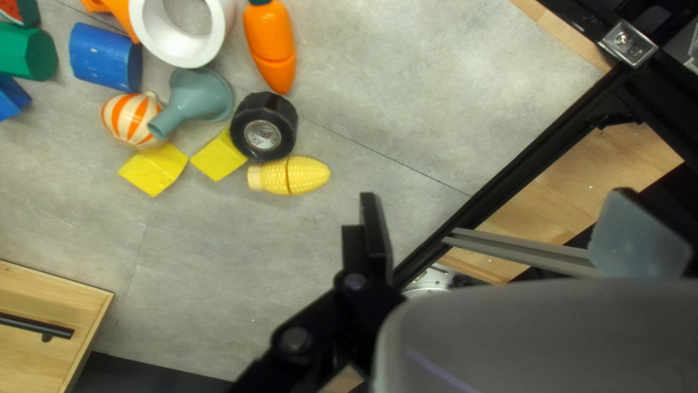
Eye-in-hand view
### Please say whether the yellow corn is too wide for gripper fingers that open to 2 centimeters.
yes

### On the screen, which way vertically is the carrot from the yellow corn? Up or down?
up

